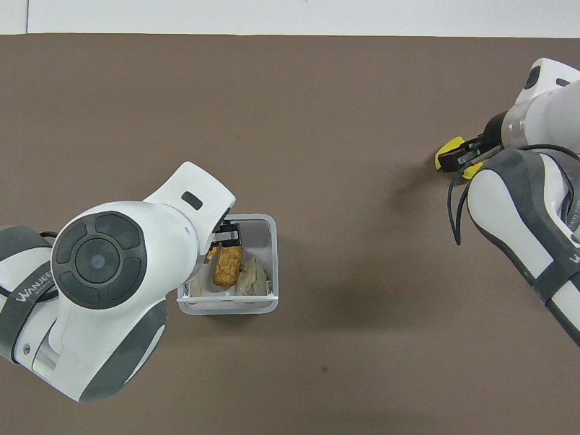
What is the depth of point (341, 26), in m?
0.902
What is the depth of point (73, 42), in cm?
89.1
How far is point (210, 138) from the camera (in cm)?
88.0
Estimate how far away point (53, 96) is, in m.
0.886
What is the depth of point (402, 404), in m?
0.828
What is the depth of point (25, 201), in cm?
85.8
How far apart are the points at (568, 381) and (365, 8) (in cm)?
74.6
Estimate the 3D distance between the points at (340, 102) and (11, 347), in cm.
69.9
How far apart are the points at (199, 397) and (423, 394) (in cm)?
37.7
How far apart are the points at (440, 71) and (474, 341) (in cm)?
47.9
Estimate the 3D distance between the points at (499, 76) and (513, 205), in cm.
50.5
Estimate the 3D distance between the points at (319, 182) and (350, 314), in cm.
23.7
